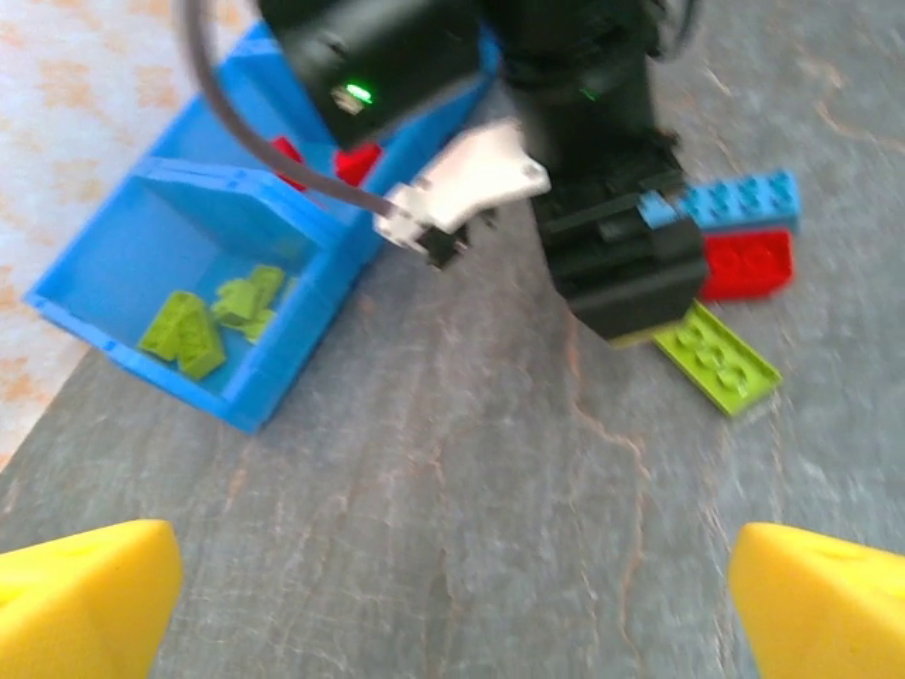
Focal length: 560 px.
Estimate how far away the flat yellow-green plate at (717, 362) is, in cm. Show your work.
True size ≈ 3.5 cm
Edge pixels: (693, 382), (738, 337)
Size in the image = √((738 − 693)² + (382 − 337)²) = 64 px
Distance = focal length × true size / size in the image = 560 × 3.5 / 64 = 30.6 cm
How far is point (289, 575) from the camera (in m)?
0.354
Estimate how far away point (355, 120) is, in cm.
18.1
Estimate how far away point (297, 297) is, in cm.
40.0
